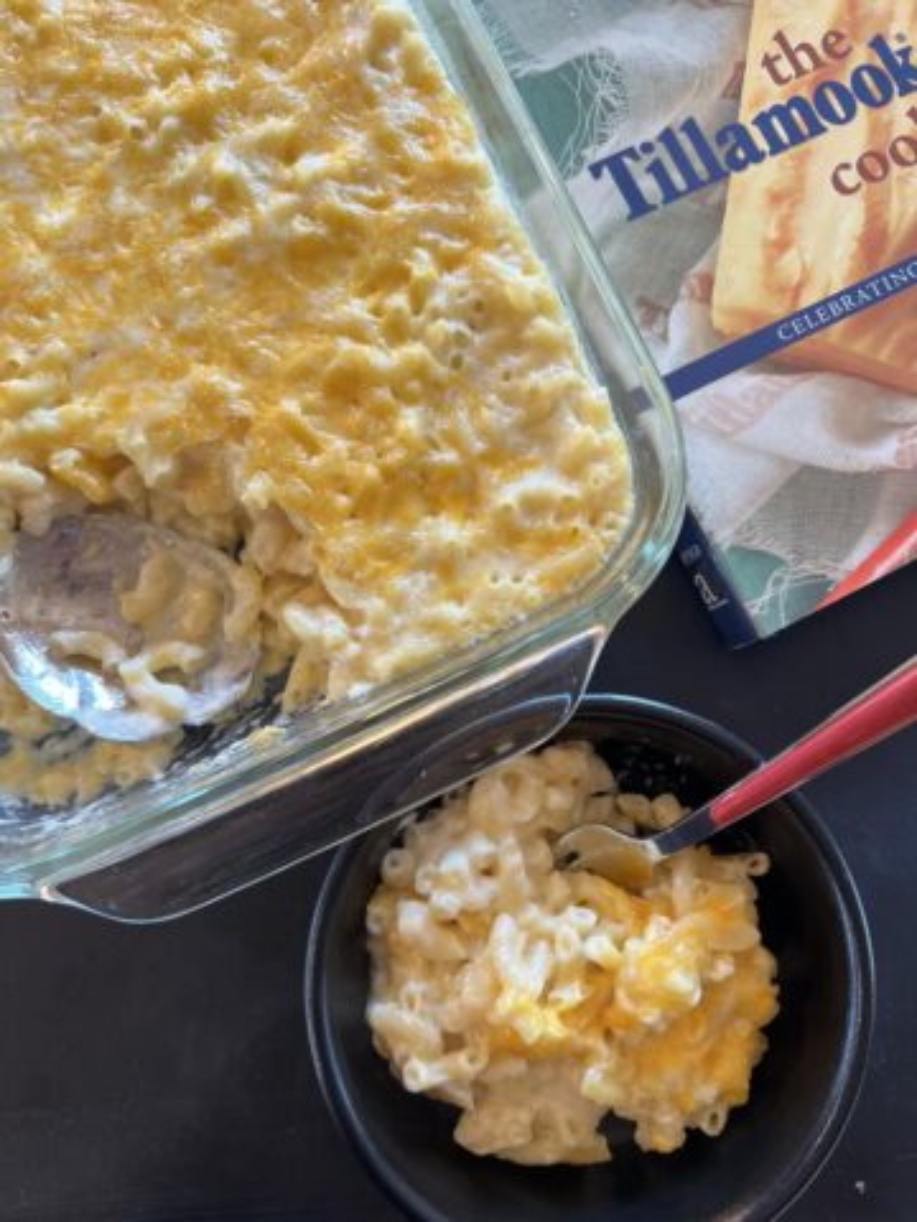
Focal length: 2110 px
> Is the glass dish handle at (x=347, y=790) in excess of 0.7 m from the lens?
nope
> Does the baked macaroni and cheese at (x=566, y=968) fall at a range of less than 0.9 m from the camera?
yep
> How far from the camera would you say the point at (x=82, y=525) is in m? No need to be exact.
0.51
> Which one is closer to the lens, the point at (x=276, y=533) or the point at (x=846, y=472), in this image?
point at (x=276, y=533)
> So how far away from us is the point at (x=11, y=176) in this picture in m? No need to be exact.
0.49
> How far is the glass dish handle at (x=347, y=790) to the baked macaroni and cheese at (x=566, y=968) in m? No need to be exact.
0.07
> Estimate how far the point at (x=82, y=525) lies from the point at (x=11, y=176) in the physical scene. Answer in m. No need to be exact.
0.08
